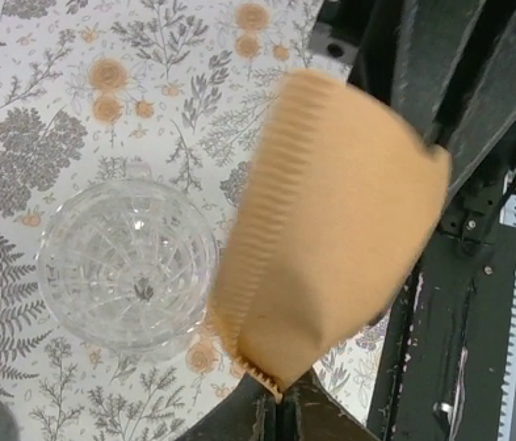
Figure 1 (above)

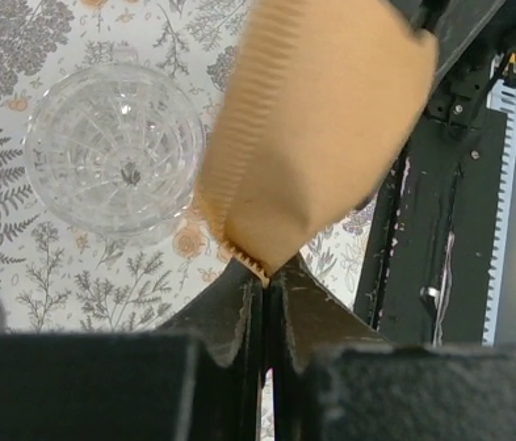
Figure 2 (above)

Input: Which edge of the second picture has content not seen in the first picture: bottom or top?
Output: bottom
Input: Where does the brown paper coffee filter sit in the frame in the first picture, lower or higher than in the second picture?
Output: lower
